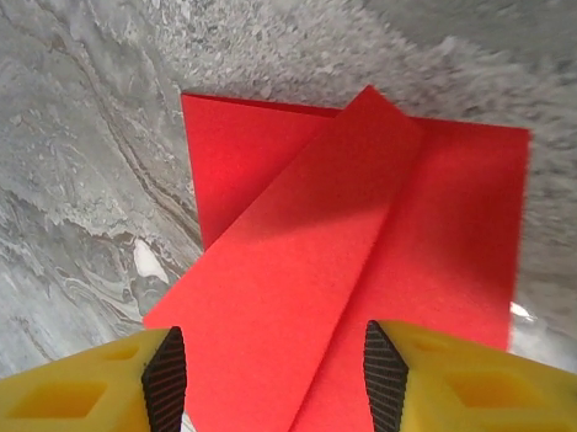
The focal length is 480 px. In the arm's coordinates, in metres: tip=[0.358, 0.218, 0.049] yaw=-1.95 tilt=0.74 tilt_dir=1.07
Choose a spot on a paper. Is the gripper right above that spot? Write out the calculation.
Paper: pixel (329, 225)
Where the gripper would land: (339, 294)
Offset right in the picture ≈ -0.004 m
Offset up in the picture ≈ 0.017 m
Picture right, in the arm's axes = (cos(yaw), sin(yaw)) = (cos(-1.95), sin(-1.95)) = (-0.370, -0.929)
Picture up, in the arm's axes = (-sin(yaw), cos(yaw)) = (0.929, -0.370)
Move = offset right × picture right + offset up × picture up = -0.004 × (-0.370, -0.929) + 0.017 × (0.929, -0.370) = (0.017, -0.003) m
Goal = tip + move = (0.358, 0.218) + (0.017, -0.003) = (0.375, 0.215) m
Length of the move = √(0.017² + (-0.003)²) = 0.017 m
Lined up (within 0.02 m)? 0.017 < 0.02, so yes
